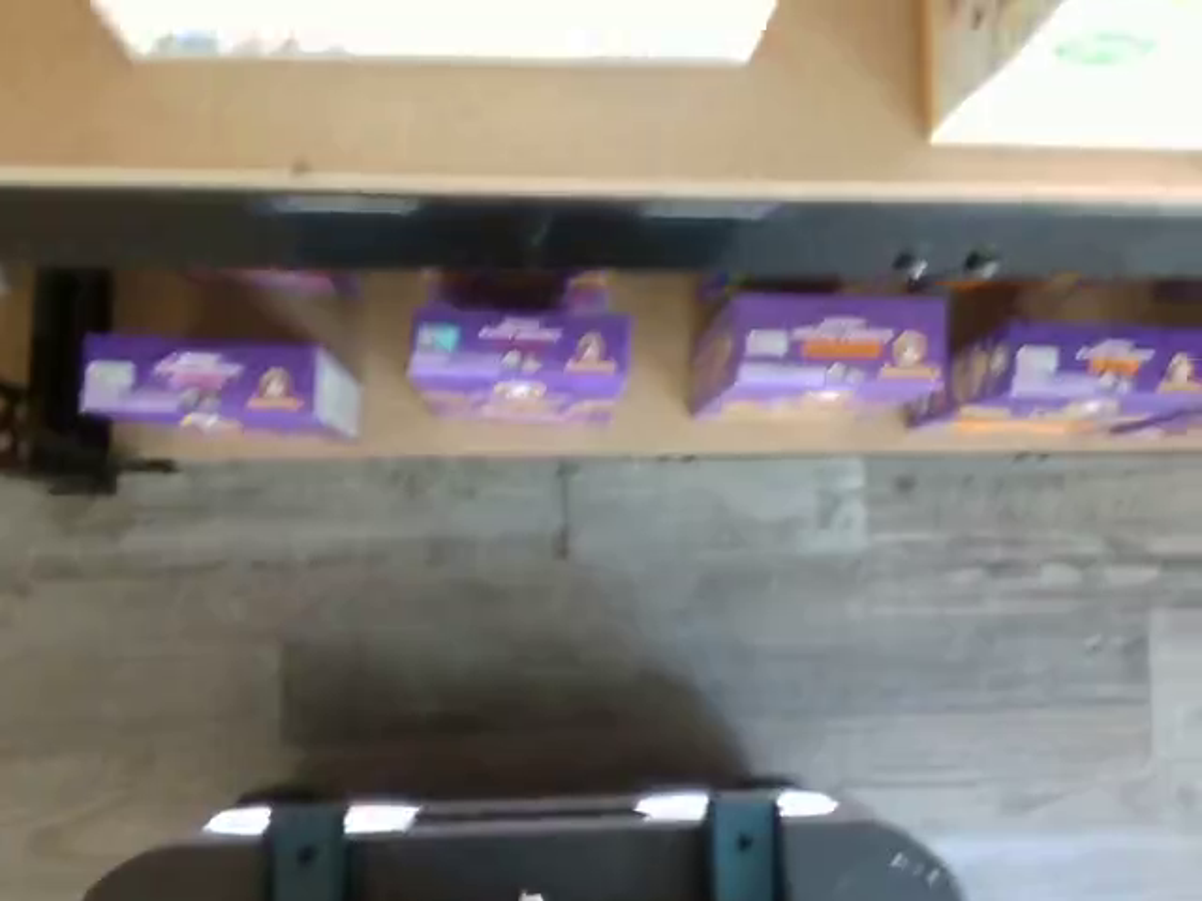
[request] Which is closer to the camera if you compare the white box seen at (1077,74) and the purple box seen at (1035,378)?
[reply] The white box.
